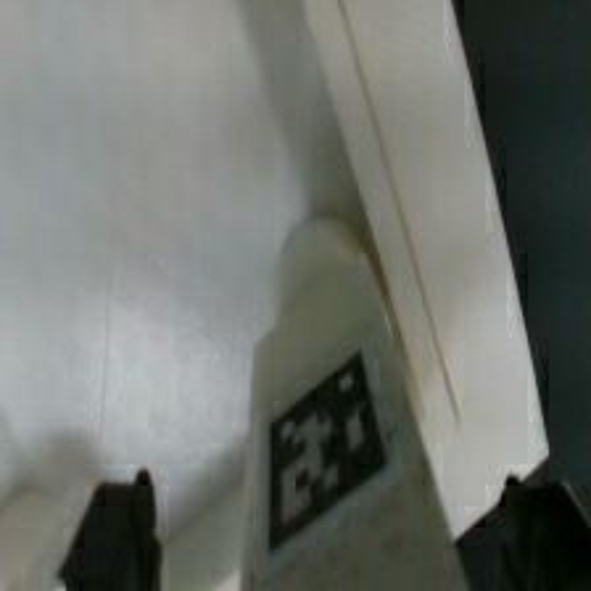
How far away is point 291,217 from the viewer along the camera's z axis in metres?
0.126

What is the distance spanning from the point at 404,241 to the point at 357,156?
1.7 cm

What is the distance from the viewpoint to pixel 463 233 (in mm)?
100

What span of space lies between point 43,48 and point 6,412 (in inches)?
2.75

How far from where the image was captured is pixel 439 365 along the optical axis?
0.355 ft

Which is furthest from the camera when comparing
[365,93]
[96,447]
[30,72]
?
[96,447]

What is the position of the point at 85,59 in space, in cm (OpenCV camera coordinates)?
(-5.8, -3.6, 11.4)

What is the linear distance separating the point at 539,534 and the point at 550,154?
0.258 ft

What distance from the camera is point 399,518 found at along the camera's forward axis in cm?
5.8

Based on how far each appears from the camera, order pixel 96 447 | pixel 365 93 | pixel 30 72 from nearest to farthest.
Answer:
pixel 365 93
pixel 30 72
pixel 96 447

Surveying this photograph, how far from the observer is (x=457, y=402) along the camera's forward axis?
111 mm

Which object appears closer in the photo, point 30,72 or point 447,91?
point 447,91

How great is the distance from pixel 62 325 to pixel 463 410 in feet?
0.395

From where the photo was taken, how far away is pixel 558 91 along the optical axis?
0.122m

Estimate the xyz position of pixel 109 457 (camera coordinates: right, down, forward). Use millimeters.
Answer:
(-65, 32, 142)

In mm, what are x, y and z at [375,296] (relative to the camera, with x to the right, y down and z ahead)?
(16, 1, 89)

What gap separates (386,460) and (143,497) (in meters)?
0.046

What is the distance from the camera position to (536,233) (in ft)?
0.430

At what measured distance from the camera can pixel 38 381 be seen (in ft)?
0.444

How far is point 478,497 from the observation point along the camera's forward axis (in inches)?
4.64

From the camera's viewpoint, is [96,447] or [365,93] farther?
[96,447]
